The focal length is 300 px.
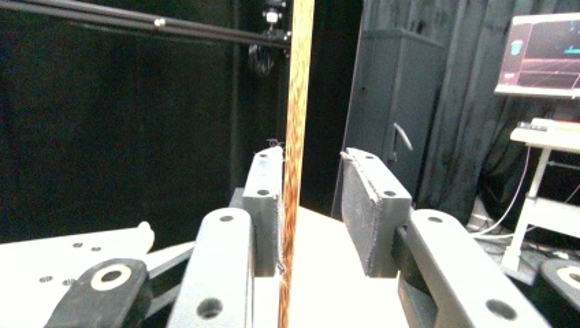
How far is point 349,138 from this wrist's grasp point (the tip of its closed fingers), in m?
1.532

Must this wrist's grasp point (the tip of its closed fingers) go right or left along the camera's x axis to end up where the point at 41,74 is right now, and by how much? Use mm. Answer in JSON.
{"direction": "left", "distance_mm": 724}

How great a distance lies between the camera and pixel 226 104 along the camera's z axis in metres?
1.325

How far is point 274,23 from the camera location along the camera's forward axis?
129.7 centimetres

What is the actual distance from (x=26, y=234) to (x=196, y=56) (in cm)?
82.6

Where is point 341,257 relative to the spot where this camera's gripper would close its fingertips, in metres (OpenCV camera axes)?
(0.082, 0.157, 0.406)

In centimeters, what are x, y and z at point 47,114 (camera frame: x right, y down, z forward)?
(-72.6, -15.0, 88.5)

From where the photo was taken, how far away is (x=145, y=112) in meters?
1.087

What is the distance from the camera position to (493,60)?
166.1 centimetres

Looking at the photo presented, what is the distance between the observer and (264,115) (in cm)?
149.8

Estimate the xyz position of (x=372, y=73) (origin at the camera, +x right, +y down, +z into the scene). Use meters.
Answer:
(0.412, -0.448, 1.460)

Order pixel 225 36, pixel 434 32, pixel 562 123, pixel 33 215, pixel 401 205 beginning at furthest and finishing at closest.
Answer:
pixel 434 32
pixel 562 123
pixel 225 36
pixel 33 215
pixel 401 205

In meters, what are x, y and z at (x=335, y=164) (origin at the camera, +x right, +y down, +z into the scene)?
(0.231, 0.003, 1.473)

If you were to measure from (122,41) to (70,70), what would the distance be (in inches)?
7.16

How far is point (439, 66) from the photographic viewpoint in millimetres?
1755

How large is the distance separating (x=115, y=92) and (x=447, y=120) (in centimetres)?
181.2

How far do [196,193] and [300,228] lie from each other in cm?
84.3

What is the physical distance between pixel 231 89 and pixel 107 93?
0.501 metres

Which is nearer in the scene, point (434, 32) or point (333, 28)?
point (333, 28)

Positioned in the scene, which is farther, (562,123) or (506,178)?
(506,178)

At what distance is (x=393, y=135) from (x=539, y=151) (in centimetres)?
85.5

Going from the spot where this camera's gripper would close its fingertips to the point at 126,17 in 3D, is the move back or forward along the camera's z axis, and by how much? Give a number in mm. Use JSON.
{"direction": "forward", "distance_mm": 771}

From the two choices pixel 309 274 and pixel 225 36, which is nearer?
pixel 309 274

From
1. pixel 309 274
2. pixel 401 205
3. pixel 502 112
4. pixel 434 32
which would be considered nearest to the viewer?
pixel 401 205

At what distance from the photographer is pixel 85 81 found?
93.0cm

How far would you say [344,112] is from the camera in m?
1.379

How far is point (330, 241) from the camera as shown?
568 mm
